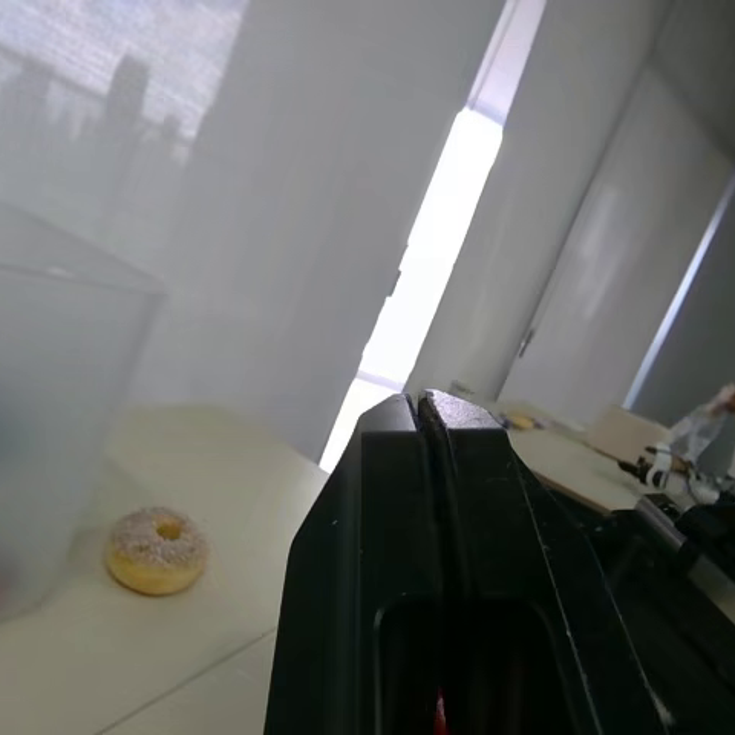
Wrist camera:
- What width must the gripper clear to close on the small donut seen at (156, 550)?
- My estimate is 7.4 cm.
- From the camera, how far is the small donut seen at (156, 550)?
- Roughly 44.5 cm.
